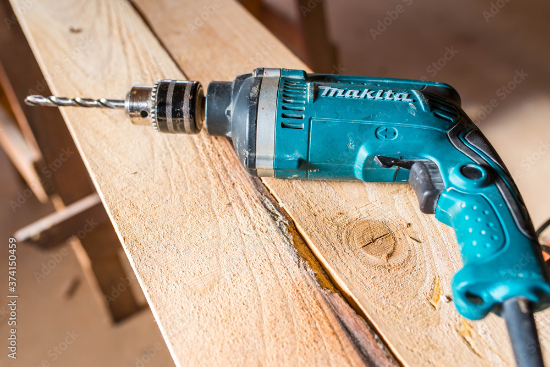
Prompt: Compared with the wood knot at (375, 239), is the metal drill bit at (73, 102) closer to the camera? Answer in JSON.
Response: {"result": false}

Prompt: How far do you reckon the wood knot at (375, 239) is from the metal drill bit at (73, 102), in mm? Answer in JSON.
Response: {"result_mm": 297}

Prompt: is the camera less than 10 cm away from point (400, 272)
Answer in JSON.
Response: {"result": false}

